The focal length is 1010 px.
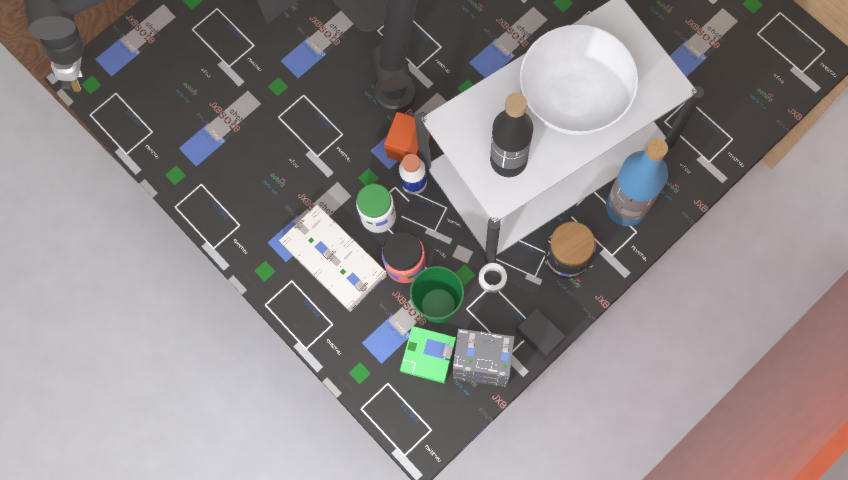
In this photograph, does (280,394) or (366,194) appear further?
(280,394)

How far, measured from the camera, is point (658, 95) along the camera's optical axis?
1629 millimetres

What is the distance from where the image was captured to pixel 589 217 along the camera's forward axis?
182.4cm

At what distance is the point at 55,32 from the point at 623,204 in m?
0.937

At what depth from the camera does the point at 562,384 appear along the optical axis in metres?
2.349

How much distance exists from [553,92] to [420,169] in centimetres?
27.7

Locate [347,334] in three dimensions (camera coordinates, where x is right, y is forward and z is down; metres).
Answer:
(-0.135, 1.784, 0.167)

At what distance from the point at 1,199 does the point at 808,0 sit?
75.59 inches

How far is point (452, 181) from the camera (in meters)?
1.843

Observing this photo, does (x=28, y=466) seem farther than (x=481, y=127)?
Yes

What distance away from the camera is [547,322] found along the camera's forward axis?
1720 millimetres

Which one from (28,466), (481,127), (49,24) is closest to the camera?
(49,24)

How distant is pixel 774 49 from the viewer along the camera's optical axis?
6.222ft

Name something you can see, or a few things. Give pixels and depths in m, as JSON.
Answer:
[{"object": "bowl", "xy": [578, 79], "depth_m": 1.637}]

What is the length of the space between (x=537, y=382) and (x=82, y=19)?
1262 millimetres

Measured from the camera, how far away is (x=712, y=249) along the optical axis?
2.421 m

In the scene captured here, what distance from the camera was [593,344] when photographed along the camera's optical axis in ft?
7.779

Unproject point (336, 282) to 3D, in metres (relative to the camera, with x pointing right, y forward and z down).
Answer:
(-0.154, 1.773, 0.075)
